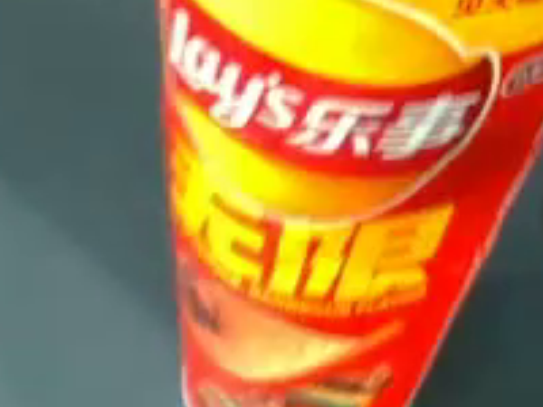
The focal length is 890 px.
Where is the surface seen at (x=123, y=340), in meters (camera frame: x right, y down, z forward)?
(-0.046, 0.044, 0.278)

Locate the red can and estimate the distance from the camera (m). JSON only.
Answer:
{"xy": [354, 202], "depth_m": 0.136}

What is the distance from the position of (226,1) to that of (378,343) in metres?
0.087

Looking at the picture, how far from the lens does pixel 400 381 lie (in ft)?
0.654

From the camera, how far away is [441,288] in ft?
0.544

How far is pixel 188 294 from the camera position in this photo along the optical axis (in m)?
0.190

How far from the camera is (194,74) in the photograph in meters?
0.127

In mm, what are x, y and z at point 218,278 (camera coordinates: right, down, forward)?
(-10, 14, 168)

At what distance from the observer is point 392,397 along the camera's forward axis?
0.675 ft

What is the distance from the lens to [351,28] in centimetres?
10.7

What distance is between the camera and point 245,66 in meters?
0.119

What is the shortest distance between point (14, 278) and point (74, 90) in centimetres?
8.6

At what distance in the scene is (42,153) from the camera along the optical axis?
12.60 inches

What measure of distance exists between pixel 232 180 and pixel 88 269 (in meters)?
0.163
